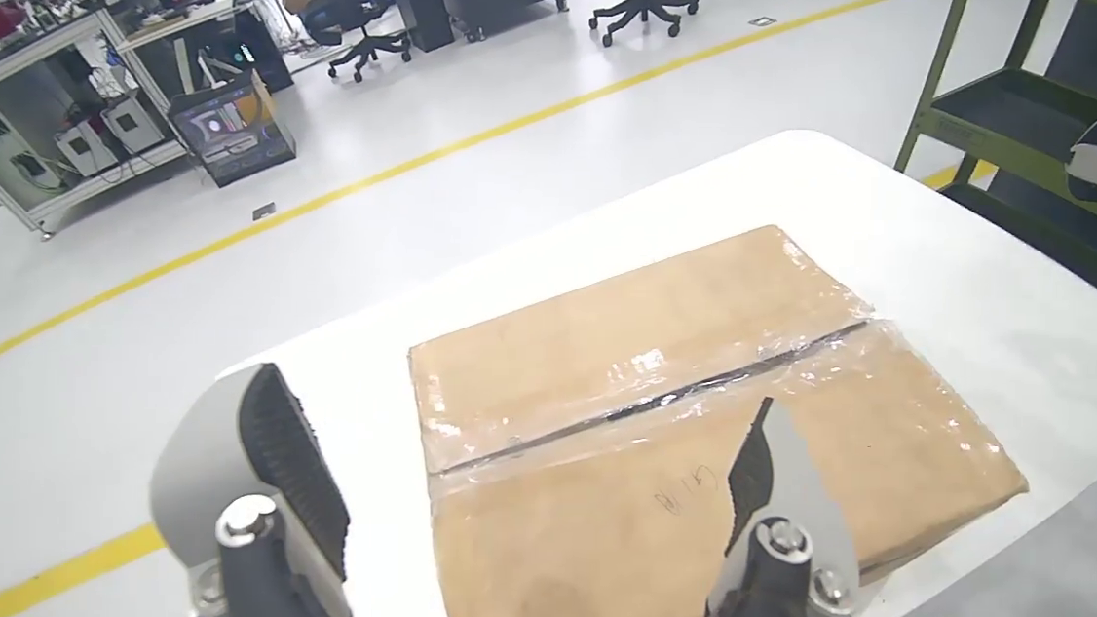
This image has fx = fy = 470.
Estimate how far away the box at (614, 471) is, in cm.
27.6
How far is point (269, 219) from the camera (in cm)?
212.6
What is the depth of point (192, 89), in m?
2.33
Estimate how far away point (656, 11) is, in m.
2.63
